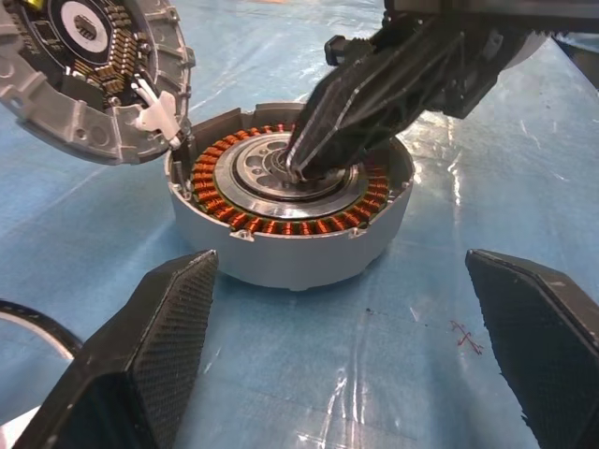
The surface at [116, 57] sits 4.7 inches from the camera.
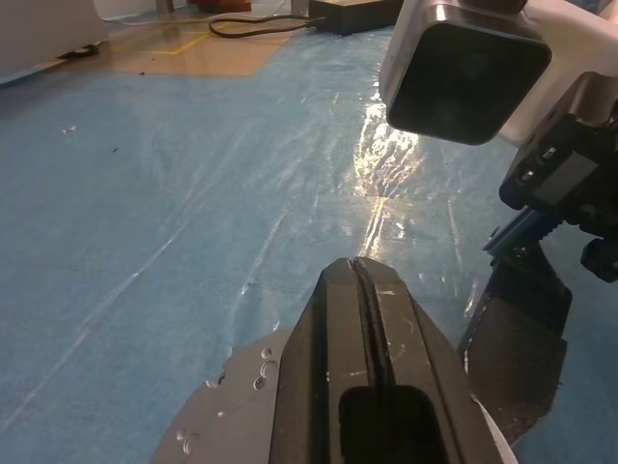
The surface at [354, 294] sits 3.0 inches from the camera.
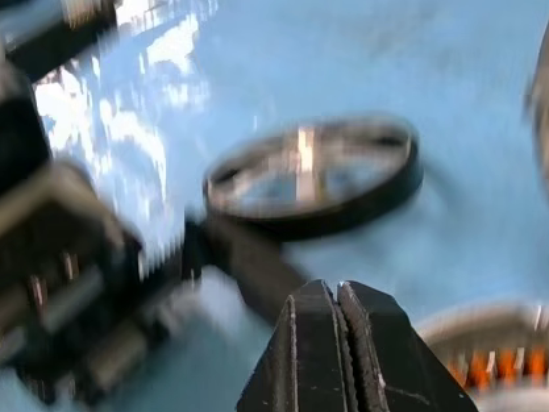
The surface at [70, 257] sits 5.0 inches from the camera.
